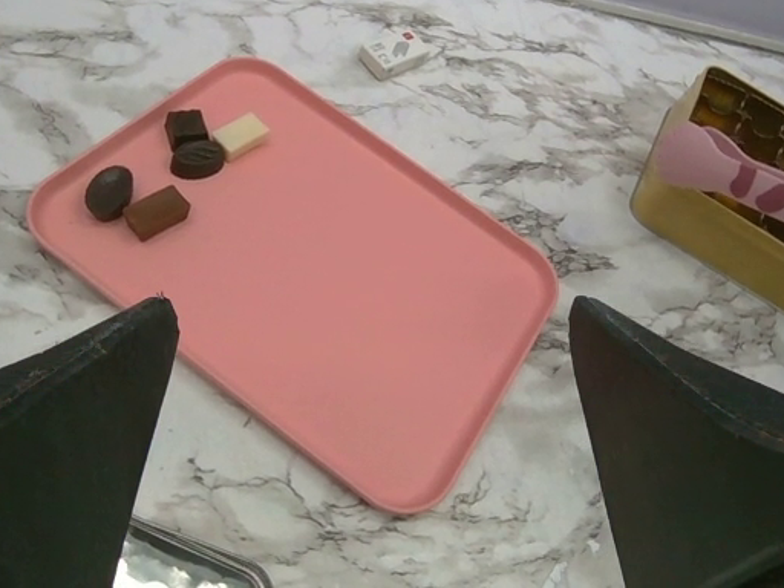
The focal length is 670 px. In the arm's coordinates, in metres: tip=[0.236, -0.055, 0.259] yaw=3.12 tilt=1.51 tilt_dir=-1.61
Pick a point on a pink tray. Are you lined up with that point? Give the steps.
Pink tray: pixel (362, 297)
Going straight down, the gripper lands at: (255, 540)
Offset right in the image: about 0.051 m
Offset up in the image: about 0.149 m
Image right, in the arm's axes = (cos(yaw), sin(yaw)) = (cos(3.12), sin(3.12)) = (-1.000, 0.022)
Image up, in the arm's axes = (-sin(yaw), cos(yaw)) = (-0.022, -1.000)
Move = offset right * image right + offset up * image up = 0.051 * (-1.000, 0.022) + 0.149 * (-0.022, -1.000) = (-0.054, -0.148) m
Target = tip + move = (0.236, -0.055) + (-0.054, -0.148) = (0.182, -0.203) m
Distance to move = sqrt((-0.054)^2 + (-0.148)^2) = 0.158 m
Lined up (within 0.02 m)? 0.158 >= 0.02, so no
